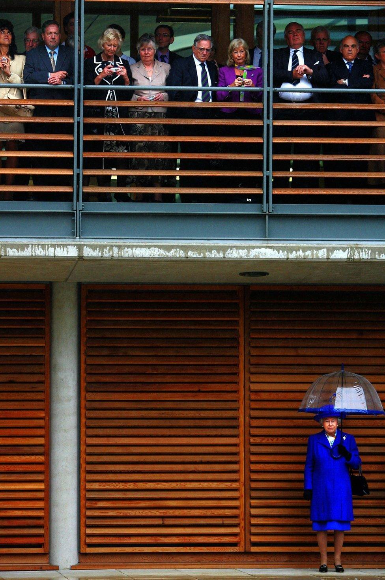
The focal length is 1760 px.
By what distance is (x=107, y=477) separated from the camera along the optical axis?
20.0 meters

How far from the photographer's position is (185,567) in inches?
781

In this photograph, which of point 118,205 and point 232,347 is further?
point 232,347

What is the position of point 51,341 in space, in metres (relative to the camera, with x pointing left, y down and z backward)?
(1.63, 0.59, -20.30)

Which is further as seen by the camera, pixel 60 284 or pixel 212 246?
pixel 60 284

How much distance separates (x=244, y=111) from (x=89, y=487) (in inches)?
183

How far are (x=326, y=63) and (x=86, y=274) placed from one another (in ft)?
11.6

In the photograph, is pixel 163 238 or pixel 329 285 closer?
pixel 163 238

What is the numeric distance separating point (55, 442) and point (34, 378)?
785 millimetres

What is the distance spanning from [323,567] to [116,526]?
2.44 meters

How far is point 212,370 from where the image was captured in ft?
67.8

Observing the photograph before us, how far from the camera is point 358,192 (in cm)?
1783

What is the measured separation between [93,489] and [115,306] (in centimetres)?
216

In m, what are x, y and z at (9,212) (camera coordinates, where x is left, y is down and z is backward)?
(1.79, -0.75, -17.27)

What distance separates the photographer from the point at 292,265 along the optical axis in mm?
18219

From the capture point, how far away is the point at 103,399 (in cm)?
2027

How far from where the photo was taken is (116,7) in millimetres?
22391

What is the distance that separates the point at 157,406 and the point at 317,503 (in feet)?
7.90

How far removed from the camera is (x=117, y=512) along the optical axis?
786 inches

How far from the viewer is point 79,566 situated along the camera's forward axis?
19.6m

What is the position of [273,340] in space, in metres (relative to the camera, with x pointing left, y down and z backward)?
(-0.96, 0.59, -20.86)
